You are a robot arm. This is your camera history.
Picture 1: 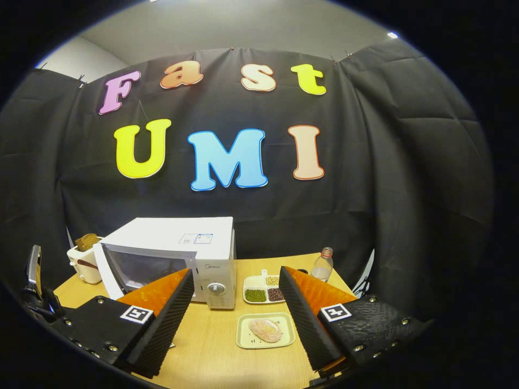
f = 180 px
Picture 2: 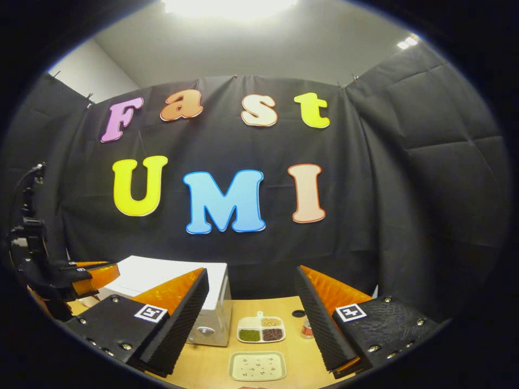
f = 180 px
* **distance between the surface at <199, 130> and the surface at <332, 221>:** 82.1 centimeters.
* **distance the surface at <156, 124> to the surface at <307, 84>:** 93.0 centimeters.
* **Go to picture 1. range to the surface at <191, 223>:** 56.6 centimeters.
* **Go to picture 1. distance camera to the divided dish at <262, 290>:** 51.4 centimeters.
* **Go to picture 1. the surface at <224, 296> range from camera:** 37.6 centimeters.
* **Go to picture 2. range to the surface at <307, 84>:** 86.0 centimeters.
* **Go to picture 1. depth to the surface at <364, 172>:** 74.0 centimeters.
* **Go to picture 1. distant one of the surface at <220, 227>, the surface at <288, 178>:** The surface at <288, 178>.
